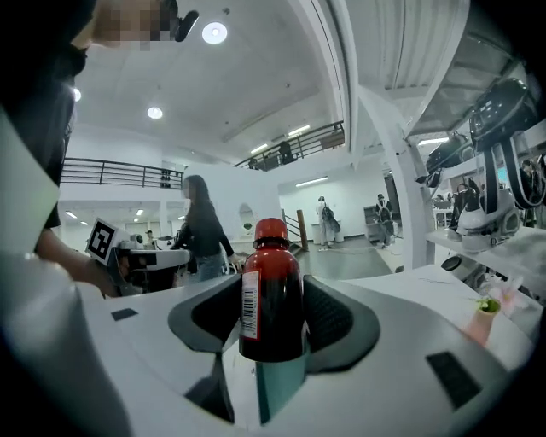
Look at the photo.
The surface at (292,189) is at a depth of five hundred seventeen centimetres.
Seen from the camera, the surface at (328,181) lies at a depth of four hundred fifty-two centimetres.
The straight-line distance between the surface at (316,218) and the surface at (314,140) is two hundred eighty centimetres.
